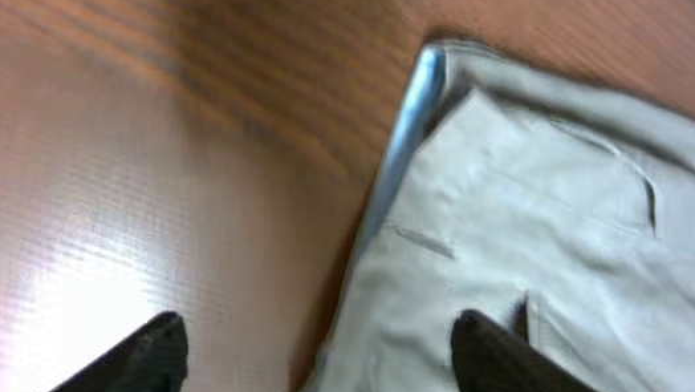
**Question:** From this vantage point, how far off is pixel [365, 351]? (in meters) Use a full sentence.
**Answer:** The distance from the camera to pixel [365, 351] is 0.251 meters.

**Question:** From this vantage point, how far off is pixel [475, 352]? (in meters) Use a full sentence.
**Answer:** The distance from the camera to pixel [475, 352] is 0.085 meters.

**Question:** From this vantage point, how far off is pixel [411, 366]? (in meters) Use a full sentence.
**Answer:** The distance from the camera to pixel [411, 366] is 0.264 meters.

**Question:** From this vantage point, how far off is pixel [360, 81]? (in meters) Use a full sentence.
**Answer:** The distance from the camera to pixel [360, 81] is 0.223 meters.

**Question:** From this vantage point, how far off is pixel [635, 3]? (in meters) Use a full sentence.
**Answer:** The distance from the camera to pixel [635, 3] is 0.280 meters.

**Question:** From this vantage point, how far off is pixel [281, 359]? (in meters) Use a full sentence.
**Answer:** The distance from the camera to pixel [281, 359] is 0.233 meters.

